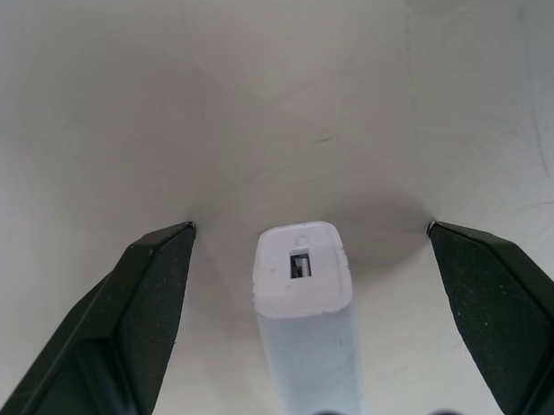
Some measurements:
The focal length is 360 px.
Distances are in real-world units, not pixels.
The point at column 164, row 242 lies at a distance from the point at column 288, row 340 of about 36 mm.
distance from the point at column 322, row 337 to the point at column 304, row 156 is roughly 44 mm
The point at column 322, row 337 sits 80 mm from the camera.
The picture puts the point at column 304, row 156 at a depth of 92 mm.
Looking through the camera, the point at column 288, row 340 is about 81 mm away.
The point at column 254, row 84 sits 83 mm from the camera.
